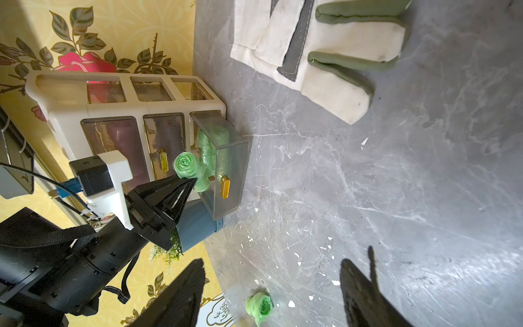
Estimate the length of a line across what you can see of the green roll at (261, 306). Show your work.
Real span: about 6.3 cm
Opposite edges: (250, 315), (271, 299)
Span in pixels = sqrt((271 - 250)^2 + (315 - 299)^2) = 26 px
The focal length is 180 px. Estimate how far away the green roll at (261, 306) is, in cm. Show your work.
Distance = focal length * real span / span in pixels = 180 * 6.3 / 26 = 43.6 cm
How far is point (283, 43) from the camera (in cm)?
22.1
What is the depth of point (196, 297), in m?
0.088
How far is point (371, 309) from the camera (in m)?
0.063
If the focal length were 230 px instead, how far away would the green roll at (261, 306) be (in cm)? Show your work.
Distance = focal length * real span / span in pixels = 230 * 6.3 / 26 = 55.7 cm
